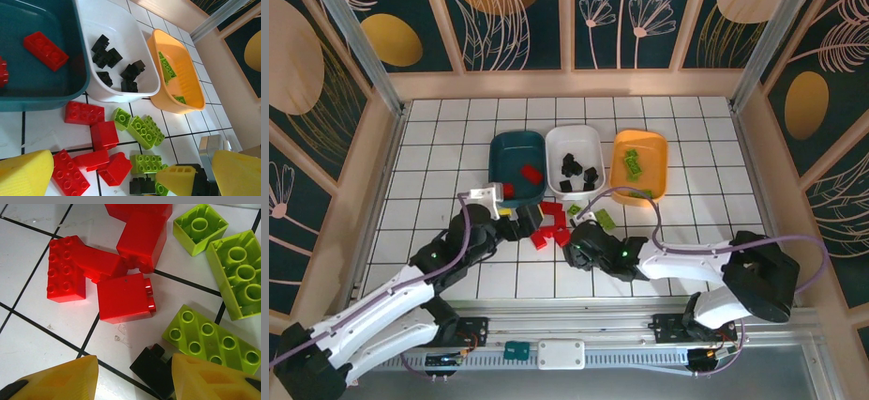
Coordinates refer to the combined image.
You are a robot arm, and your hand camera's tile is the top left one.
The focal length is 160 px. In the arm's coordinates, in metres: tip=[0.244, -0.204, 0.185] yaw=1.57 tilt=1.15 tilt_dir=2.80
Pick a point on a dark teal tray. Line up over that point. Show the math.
Dark teal tray: pixel (24, 78)
Spot straight below the gripper: (56, 181)
Offset right in the picture ≈ -0.077 m
Offset up in the picture ≈ 0.139 m
Picture right, in the arm's axes = (cos(yaw), sin(yaw)) = (cos(1.57), sin(1.57)) = (0.001, 1.000)
Picture up, in the arm's axes = (-sin(yaw), cos(yaw)) = (-1.000, 0.001)
Move = offset right · picture right + offset up · picture up = -0.077 · (0.001, 1.000) + 0.139 · (-1.000, 0.001) = (-0.139, -0.077) m
New position = tip + move = (0.244, -0.204) + (-0.139, -0.077) = (0.105, -0.281) m
Distance to move = √((-0.139)² + (-0.077)²) = 0.159 m
Lined up before the move (within 0.02 m)? 0.159 ≥ 0.02, so no
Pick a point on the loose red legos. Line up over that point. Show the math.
Loose red legos: pixel (83, 112)
Spot straight below the gripper: (56, 181)
Offset right in the picture ≈ 0.018 m
Offset up in the picture ≈ 0.101 m
Picture right, in the arm's axes = (cos(yaw), sin(yaw)) = (cos(1.57), sin(1.57)) = (0.001, 1.000)
Picture up, in the arm's axes = (-sin(yaw), cos(yaw)) = (-1.000, 0.001)
Move = offset right · picture right + offset up · picture up = 0.018 · (0.001, 1.000) + 0.101 · (-1.000, 0.001) = (-0.101, 0.018) m
New position = tip + move = (0.244, -0.204) + (-0.101, 0.018) = (0.143, -0.186) m
Distance to move = √((-0.101)² + 0.018²) = 0.103 m
Lined up before the move (within 0.02 m)? 0.103 ≥ 0.02, so no
